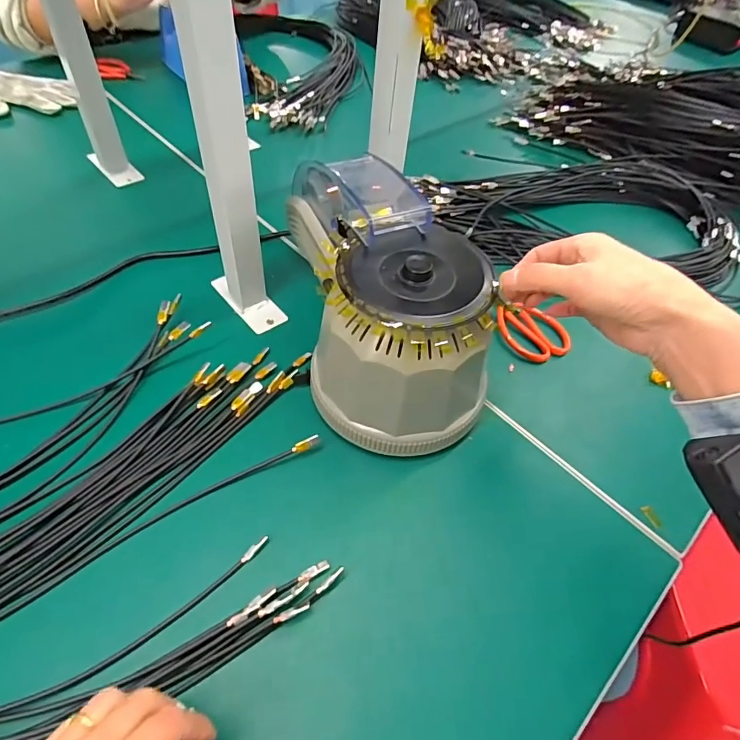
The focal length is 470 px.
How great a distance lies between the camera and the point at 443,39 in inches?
39.19

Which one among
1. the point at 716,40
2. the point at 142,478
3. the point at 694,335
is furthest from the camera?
the point at 716,40

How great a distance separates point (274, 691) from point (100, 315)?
431mm

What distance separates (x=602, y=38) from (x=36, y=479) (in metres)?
1.529

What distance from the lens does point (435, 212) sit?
641 mm

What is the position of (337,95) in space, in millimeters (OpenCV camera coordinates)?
(-59, -499, 857)

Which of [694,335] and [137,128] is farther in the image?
[137,128]

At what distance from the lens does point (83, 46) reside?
553 mm

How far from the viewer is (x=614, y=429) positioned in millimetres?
437

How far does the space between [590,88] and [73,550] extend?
99.5cm

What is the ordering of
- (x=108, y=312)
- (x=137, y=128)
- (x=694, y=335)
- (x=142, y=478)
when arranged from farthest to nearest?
1. (x=137, y=128)
2. (x=108, y=312)
3. (x=142, y=478)
4. (x=694, y=335)

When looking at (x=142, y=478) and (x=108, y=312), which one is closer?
(x=142, y=478)

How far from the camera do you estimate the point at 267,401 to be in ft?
1.428

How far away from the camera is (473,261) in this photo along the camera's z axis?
35.9cm

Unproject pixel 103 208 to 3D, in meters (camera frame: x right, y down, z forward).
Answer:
(-0.351, -0.213, 0.621)

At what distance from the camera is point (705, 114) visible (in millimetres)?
743

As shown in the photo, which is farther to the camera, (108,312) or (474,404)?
(108,312)

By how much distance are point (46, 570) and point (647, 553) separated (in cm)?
45.3

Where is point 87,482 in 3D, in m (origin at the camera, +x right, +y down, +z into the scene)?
(-0.228, 0.091, 0.381)

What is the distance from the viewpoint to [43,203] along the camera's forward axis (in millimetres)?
626

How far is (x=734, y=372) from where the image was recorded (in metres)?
0.265

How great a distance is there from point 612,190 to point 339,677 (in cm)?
75.4

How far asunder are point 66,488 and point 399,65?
1.537ft
